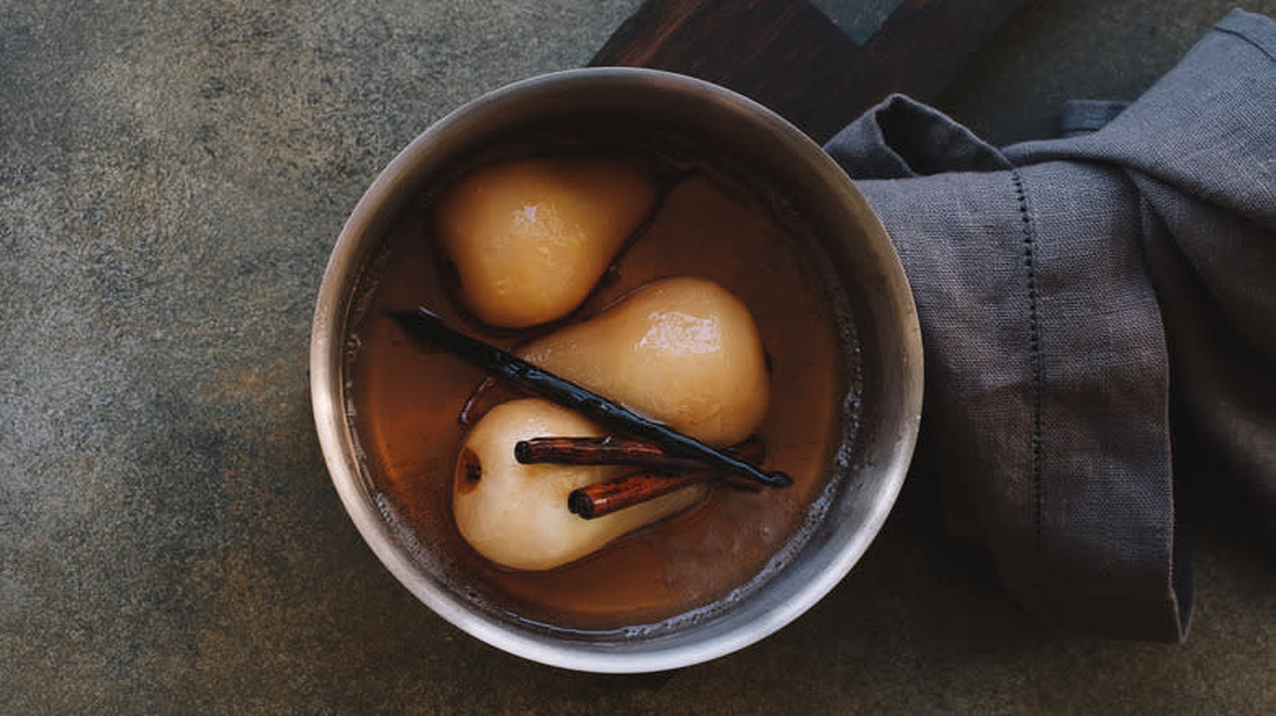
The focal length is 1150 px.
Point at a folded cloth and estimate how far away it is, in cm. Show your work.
Position in the image: (1096, 326)
Edge pixels: (1087, 630), (1101, 105)
Size in the image = √((1101 − 1087)² + (630 − 105)²) = 525 px
Real size ≈ 20.1 cm
Distance = focal length × real size / size in the image = 1150 × 20.1 / 525 = 44.0 cm
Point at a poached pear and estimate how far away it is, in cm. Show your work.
Position in the image: (537, 491)
Edge pixels: (455, 471), (681, 510)
Size in the image = √((681 − 455)² + (510 − 471)²) = 229 px
Real size ≈ 7.8 cm
Distance = focal length × real size / size in the image = 1150 × 7.8 / 229 = 39.2 cm
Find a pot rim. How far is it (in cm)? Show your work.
Position in the image: (349, 450)
Edge pixels: (324, 283), (884, 519)
Size in the image = √((884 − 324)² + (519 − 283)²) = 608 px
Real size ≈ 18.8 cm
Distance = focal length × real size / size in the image = 1150 × 18.8 / 608 = 35.6 cm
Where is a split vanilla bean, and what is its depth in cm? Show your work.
Position in the image: (575, 398)
Edge pixels: (391, 313), (787, 486)
Size in the image = √((787 − 391)² + (486 − 313)²) = 432 px
Real size ≈ 15.2 cm
Distance = focal length × real size / size in the image = 1150 × 15.2 / 432 = 40.5 cm
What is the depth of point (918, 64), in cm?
45.1
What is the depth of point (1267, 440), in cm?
45.8
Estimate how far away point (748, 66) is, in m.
0.441
